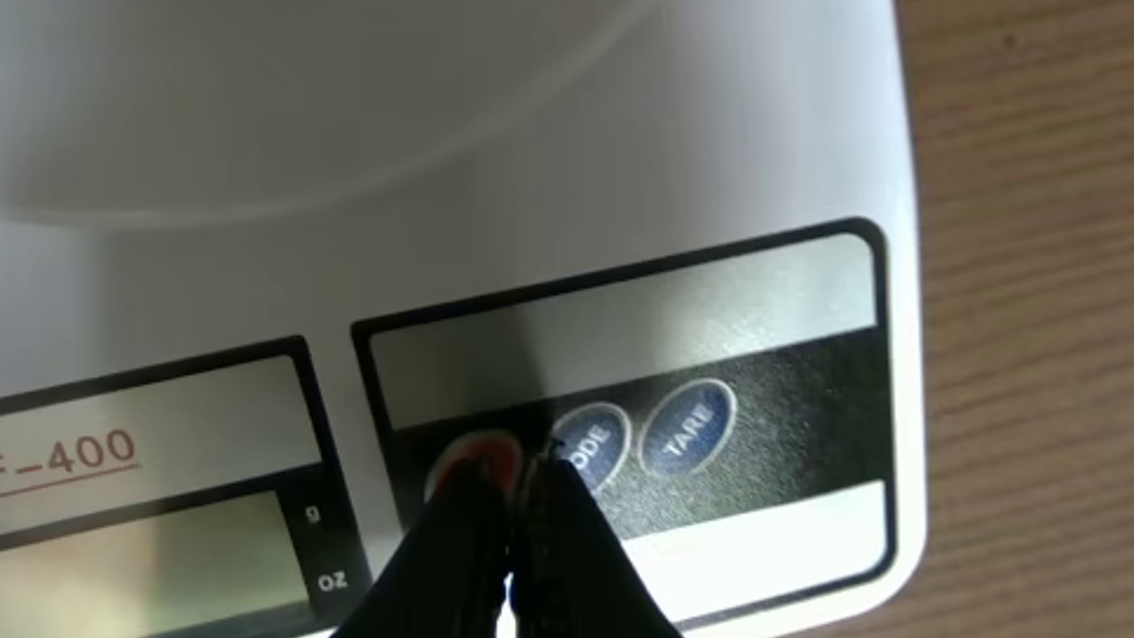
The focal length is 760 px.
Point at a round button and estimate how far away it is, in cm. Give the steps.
Location: (690, 425)
Edges: (648, 469), (729, 388)
Size in the image = √((729 - 648)² + (469 - 388)²) = 115 px
Physical size ≈ 1.5 cm
Distance = focal length · physical size / size in the image = 760 · 1.5 / 115 = 9.9 cm
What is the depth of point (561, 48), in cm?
8.7
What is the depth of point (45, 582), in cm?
9.5
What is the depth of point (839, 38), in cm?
9.2
